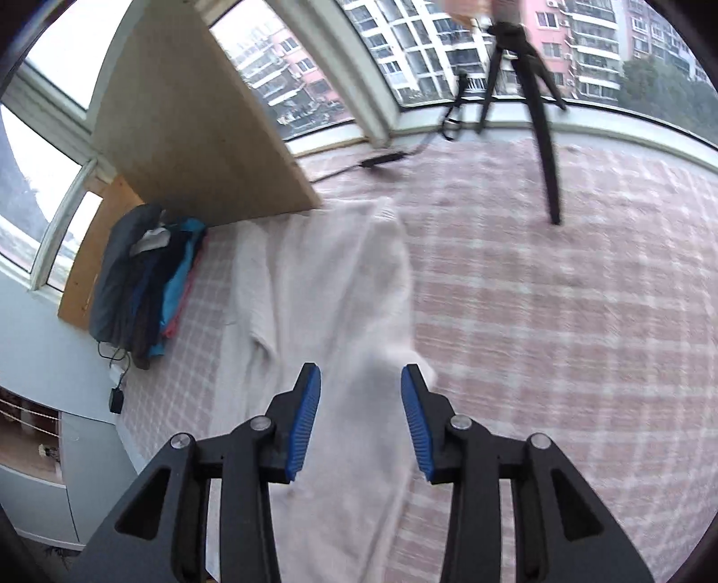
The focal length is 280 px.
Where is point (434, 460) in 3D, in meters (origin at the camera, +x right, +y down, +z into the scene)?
(0.021, 0.043, 0.064)

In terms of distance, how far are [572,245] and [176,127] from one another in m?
0.520

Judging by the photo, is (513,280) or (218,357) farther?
(218,357)

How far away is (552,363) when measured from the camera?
0.576ft

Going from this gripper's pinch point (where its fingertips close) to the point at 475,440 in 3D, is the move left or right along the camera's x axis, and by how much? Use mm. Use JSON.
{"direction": "right", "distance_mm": 31}

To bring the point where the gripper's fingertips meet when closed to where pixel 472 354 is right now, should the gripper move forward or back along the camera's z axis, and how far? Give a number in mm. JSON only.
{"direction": "forward", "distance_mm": 82}

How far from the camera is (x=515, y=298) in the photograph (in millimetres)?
209

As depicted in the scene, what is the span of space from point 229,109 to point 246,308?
26.9 cm

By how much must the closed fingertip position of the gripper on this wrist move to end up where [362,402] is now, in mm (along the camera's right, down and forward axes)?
(4, 55, 111)

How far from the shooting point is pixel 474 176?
0.270 m

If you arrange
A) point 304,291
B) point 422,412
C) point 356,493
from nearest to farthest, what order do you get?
point 422,412, point 356,493, point 304,291

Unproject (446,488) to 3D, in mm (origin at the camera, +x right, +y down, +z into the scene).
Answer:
(72, 150, 178)

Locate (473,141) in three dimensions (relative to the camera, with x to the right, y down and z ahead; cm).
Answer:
(14.8, -20.6, 28.8)

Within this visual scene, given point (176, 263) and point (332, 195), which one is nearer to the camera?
point (332, 195)

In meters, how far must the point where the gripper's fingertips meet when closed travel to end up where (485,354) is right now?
0.129

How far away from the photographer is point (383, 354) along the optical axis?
0.249m

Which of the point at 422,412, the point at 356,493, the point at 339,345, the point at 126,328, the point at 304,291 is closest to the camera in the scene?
the point at 422,412

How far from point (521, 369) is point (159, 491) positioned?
231 mm

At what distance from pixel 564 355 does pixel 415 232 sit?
18.9 cm

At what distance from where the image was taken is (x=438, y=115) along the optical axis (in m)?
0.311

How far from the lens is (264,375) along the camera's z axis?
307 mm

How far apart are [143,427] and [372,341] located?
1.888ft

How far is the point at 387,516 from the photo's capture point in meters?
0.188

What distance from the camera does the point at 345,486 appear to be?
0.707 ft

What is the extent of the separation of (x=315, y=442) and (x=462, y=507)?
0.756 ft

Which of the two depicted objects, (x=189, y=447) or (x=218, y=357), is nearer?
(x=189, y=447)

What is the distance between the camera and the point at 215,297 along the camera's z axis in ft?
1.380
